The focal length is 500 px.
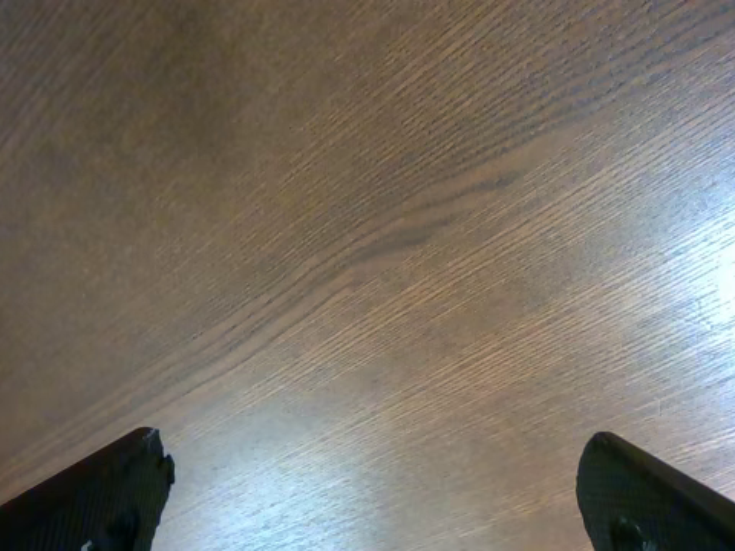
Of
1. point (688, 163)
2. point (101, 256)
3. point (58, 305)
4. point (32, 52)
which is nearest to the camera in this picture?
point (688, 163)

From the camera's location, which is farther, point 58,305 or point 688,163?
point 58,305

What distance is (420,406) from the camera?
0.965ft

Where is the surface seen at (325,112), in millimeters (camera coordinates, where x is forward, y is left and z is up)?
(242, 20, 79)

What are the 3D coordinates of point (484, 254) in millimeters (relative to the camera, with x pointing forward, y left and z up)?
(253, -60, 11)

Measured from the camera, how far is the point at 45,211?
0.292 m

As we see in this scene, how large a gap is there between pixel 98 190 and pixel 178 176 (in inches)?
2.02

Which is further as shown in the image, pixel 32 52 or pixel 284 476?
pixel 284 476

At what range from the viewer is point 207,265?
0.935 ft

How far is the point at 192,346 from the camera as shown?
0.308 meters

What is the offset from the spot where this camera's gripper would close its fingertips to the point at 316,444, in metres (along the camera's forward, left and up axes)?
(0.225, 0.034, -0.074)

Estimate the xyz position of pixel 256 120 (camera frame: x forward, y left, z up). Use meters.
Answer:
(0.249, 0.056, 0.078)

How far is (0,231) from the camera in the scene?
11.96 inches

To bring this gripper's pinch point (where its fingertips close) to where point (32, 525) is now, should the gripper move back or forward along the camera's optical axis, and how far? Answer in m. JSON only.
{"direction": "back", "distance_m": 0.035}

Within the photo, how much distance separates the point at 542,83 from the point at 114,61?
21.1 cm

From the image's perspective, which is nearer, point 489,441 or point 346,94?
point 346,94

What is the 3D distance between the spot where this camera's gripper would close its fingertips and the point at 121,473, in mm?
43

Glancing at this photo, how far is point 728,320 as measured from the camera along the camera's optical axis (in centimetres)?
24.3

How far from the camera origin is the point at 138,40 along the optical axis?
246 mm

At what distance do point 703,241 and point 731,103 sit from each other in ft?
0.203

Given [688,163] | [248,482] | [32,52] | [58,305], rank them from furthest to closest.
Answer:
[248,482], [58,305], [32,52], [688,163]

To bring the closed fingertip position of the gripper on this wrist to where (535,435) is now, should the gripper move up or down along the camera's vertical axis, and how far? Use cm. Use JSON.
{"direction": "down", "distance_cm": 5.9}

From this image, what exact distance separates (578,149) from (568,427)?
0.512 ft

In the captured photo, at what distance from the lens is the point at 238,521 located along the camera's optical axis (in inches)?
14.16

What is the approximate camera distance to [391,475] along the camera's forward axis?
31.8 cm

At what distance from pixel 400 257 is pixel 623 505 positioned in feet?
0.624

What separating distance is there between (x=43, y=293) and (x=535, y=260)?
0.298 m
